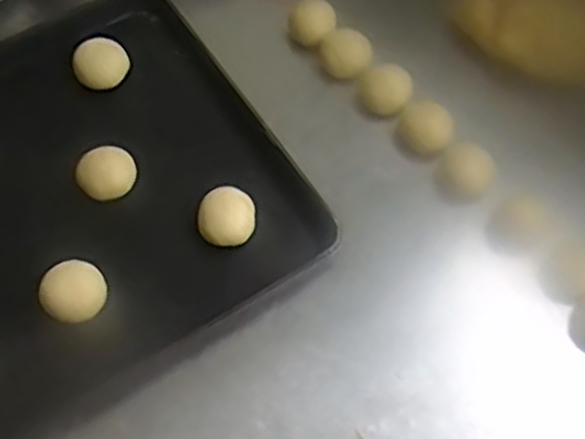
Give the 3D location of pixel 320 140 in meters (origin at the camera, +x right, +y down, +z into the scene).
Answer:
(0.030, -0.083, 0.793)

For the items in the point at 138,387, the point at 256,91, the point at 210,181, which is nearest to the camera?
the point at 138,387

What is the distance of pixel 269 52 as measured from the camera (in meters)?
0.87

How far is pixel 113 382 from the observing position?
0.66 metres

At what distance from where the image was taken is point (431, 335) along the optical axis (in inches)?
27.03

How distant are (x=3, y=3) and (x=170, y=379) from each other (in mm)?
498

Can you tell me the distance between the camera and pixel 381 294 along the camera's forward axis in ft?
2.31

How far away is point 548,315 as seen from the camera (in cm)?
69.5

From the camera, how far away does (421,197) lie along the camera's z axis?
760 millimetres

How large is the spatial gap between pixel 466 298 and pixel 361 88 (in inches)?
10.27

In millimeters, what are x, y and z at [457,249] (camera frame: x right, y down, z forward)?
(164, 30, 730)

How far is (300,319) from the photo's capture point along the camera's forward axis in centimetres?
69.3

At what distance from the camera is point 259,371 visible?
66.6 cm

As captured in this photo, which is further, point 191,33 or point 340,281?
point 191,33

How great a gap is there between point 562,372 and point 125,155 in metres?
0.47

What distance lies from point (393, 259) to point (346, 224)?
0.06m

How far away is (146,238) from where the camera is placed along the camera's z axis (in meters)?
0.73

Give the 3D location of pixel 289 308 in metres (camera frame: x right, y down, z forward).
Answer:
(-0.003, 0.085, 0.702)

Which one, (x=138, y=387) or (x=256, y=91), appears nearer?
(x=138, y=387)

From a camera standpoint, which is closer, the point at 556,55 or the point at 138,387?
the point at 138,387

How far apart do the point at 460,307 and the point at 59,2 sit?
59.1 cm

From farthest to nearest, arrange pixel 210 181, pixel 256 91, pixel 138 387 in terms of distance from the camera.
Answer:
pixel 256 91 > pixel 210 181 > pixel 138 387

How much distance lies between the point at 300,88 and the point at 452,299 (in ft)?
0.98
